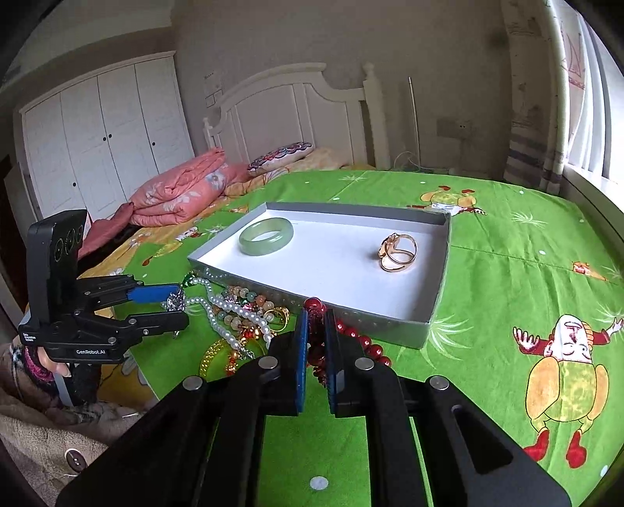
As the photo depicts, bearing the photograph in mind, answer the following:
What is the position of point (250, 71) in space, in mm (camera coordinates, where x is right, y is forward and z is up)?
(-439, 1270, 1302)

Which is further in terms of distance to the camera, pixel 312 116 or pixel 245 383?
pixel 312 116

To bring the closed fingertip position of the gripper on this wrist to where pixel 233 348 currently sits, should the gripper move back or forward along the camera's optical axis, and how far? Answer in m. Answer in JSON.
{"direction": "forward", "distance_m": 0.049}

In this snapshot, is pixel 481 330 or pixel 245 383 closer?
pixel 245 383

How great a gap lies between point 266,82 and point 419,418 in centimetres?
166.8

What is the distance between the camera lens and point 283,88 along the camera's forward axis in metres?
1.186

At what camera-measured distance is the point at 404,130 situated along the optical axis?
101.1 cm

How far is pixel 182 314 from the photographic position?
0.174 m

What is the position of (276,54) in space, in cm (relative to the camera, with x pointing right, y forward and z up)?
(-23.3, 110.0, 128.1)

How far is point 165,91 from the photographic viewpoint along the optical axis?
1591 mm

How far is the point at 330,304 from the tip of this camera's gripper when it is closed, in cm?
4.6

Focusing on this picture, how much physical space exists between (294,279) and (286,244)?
76 mm

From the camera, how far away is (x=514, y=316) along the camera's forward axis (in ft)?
0.488

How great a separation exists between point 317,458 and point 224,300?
0.571 ft

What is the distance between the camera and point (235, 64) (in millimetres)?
1283

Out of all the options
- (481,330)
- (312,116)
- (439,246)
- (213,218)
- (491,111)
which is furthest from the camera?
(312,116)

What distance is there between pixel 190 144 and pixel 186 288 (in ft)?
7.869

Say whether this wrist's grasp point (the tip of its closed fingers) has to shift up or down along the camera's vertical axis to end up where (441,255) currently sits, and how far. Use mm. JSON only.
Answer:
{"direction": "up", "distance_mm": 39}

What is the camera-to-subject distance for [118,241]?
109.1cm

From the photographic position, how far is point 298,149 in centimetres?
113.2

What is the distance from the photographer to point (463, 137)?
864mm

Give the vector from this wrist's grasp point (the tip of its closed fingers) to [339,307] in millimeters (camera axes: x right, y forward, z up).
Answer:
(17, 40, 2)

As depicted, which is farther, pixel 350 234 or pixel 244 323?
pixel 350 234

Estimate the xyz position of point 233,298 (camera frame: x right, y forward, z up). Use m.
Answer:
(-0.081, 0.232, -0.041)

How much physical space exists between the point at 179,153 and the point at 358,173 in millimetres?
2197

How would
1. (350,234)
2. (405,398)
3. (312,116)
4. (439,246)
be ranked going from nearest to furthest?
(405,398)
(439,246)
(350,234)
(312,116)

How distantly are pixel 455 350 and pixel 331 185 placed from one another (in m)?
0.429
